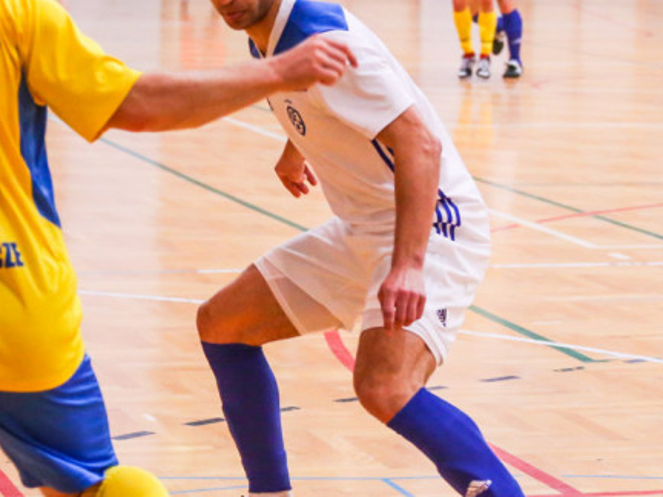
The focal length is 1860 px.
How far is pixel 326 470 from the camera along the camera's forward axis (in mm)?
4995

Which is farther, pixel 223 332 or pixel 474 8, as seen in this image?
pixel 474 8

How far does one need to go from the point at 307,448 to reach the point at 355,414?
387 mm

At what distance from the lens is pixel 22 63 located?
124 inches

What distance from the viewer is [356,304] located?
14.2 ft

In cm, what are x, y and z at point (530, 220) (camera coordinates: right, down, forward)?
(95, -14, 891)

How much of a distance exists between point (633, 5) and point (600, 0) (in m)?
0.88

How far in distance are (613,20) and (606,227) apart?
513 inches

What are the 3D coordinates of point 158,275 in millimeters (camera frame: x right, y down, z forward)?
(-700, 109, 7527)

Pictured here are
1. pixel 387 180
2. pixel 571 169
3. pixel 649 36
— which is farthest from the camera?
pixel 649 36

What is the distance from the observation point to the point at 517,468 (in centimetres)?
497

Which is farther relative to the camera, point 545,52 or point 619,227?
point 545,52

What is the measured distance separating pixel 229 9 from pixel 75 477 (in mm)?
1188

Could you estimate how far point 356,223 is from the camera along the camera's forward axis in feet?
13.9

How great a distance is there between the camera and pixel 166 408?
18.2 ft

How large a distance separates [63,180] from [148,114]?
7014mm

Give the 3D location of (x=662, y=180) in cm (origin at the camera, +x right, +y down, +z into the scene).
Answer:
(181, -37, 1020)

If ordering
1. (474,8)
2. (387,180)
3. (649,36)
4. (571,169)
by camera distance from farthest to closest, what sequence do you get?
1. (649,36)
2. (474,8)
3. (571,169)
4. (387,180)

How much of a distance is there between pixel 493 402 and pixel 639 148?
6036 millimetres

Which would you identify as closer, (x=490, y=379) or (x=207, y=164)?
(x=490, y=379)

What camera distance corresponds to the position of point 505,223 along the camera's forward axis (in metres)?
8.85

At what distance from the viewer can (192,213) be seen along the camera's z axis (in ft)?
29.5

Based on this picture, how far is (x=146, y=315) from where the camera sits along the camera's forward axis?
22.3 feet
